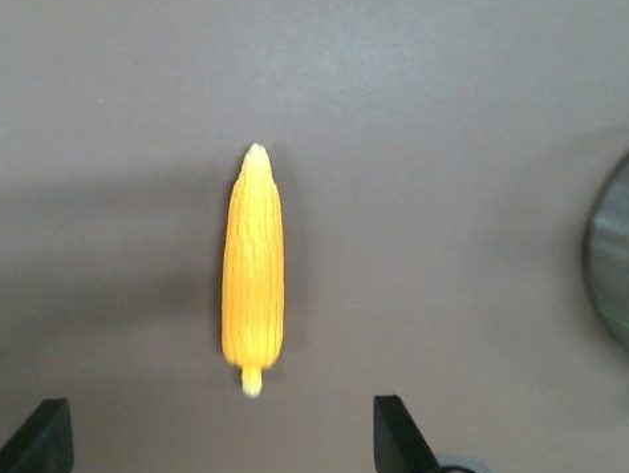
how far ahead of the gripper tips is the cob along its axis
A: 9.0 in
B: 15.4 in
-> A
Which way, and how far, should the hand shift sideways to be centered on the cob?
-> 0.3 in right
